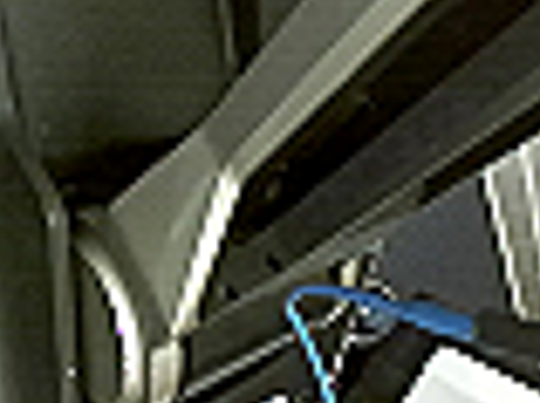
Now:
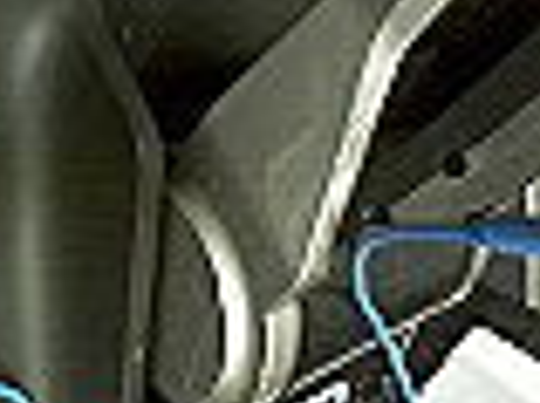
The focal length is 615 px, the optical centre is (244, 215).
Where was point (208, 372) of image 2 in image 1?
[116, 380]
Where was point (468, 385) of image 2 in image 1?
[439, 401]
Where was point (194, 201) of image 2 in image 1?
[96, 253]
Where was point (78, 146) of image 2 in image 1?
[4, 219]
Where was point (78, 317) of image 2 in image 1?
[19, 349]
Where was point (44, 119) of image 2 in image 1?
out of view
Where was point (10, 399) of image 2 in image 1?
out of view
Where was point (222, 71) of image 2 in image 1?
[131, 148]
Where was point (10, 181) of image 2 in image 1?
out of view
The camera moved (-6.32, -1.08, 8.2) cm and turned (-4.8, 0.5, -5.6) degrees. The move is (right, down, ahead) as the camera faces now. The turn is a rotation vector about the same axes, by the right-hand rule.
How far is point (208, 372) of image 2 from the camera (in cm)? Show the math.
In image 1: (116, 380)
Lens distortion: small
With the camera's turn undone = (116, 380) rotated by (4.8, -0.5, 5.6) degrees = (100, 313)
Disparity in x = 100 − 208 = -108 px
Pixels from centre = 100 − 244 = -144 px
Depth = (focal length × move right − pixels from centre × move ahead) / disparity = (615 × (-6.32) − (-144) × 8.2) / (-108) = (-3886.8 − (-1180.8)) / (-108) = -2706 / (-108) = 25.1 cm
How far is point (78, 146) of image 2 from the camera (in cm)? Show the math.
In image 1: (4, 219)
Lens distortion: small
With the camera's turn undone = (4, 219) rotated by (4.8, -0.5, 5.6) degrees = (0, 143)
Disparity in x = 0 − 78 = -78 px
Pixels from centre = 0 − 244 = -244 px
Depth = (focal length × move right − pixels from centre × move ahead) / disparity = (615 × (-6.32) − (-244) × 8.2) / (-78) = (-3886.8 − (-2000.8)) / (-78) = -1886 / (-78) = 24.2 cm
